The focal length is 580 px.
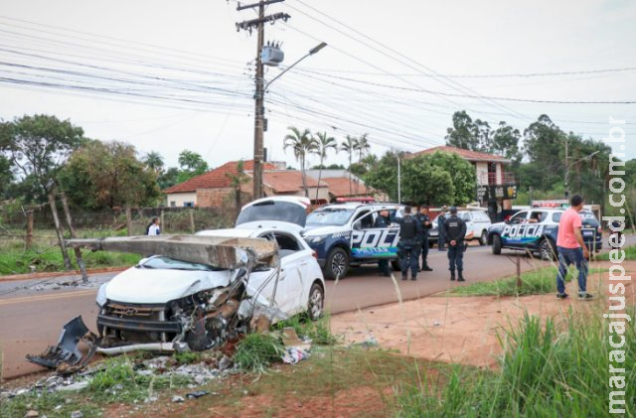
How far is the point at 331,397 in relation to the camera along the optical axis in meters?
5.41

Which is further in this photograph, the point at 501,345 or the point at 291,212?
the point at 291,212

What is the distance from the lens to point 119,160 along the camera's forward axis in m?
39.4

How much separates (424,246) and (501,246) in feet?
22.3

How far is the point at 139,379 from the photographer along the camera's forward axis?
5926mm

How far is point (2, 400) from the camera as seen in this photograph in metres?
5.55

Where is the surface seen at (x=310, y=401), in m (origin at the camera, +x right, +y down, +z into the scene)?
(-0.07, 1.77, 5.32)

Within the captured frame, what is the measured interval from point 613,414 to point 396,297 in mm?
8749

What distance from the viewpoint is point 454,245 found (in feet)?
47.0

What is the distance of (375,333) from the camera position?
8.38 meters

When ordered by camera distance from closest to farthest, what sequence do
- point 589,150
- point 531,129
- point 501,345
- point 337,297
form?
point 501,345 < point 337,297 < point 589,150 < point 531,129

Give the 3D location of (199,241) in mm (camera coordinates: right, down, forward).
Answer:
(-1620, 447, 7914)

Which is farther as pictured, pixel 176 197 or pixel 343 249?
pixel 176 197

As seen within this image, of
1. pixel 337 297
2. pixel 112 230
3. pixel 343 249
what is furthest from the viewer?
pixel 112 230

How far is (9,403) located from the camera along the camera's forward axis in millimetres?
5410

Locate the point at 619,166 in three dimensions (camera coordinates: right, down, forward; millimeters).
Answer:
(2840, -402, 5461)

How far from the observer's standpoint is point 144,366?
253 inches

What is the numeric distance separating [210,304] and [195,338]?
43 centimetres

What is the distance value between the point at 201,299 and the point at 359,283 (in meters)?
7.99

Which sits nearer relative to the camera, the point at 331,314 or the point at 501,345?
the point at 501,345

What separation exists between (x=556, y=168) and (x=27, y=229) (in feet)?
182

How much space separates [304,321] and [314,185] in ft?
143

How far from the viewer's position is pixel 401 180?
42406mm
